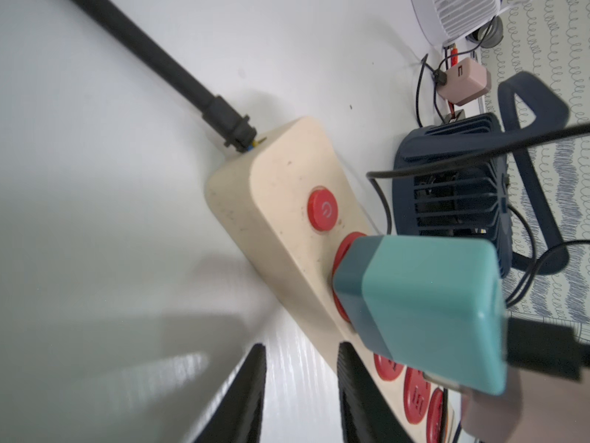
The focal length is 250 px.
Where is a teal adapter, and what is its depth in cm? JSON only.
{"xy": [416, 288], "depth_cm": 6.8}
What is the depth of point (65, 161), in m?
0.065
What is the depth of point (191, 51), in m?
0.090
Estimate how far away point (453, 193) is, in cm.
18.4
